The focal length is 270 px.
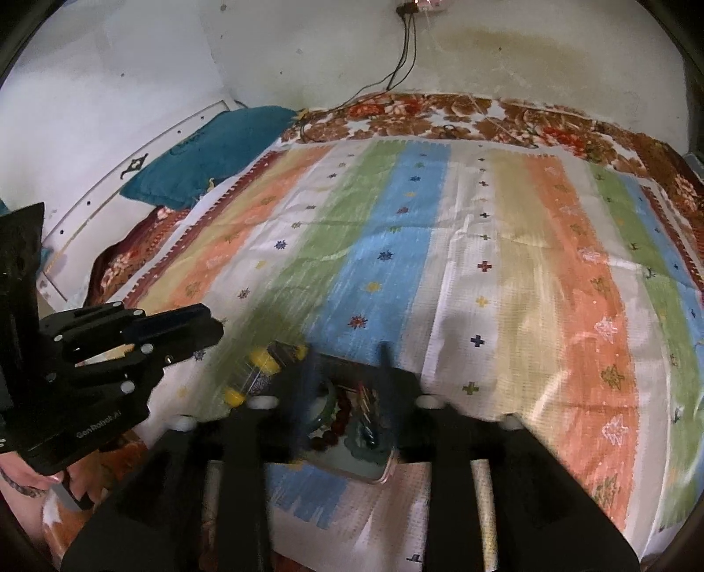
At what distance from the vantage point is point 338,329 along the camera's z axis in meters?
0.323

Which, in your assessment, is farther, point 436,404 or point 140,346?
point 140,346

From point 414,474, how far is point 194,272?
19.37 inches

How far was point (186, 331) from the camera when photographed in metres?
0.127

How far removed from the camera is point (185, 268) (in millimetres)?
482

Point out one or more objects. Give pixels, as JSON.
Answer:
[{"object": "multicoloured beaded bracelet", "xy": [367, 406]}, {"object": "shallow rectangular jewellery tray", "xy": [374, 473]}]

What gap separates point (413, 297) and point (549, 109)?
0.892m

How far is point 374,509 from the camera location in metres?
0.173

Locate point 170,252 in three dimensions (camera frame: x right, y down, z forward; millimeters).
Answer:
(-443, -87, 551)

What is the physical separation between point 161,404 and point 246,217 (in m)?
0.424

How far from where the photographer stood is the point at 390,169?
56.2cm

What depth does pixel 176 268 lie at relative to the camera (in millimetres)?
493

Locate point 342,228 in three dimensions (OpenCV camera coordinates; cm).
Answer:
(-1.4, -10.1, 45.6)

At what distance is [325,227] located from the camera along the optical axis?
0.468 meters

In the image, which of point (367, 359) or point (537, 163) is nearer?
point (367, 359)

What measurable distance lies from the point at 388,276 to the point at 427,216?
143 millimetres

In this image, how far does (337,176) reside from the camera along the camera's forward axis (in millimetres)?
583

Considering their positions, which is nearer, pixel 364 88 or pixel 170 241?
pixel 170 241
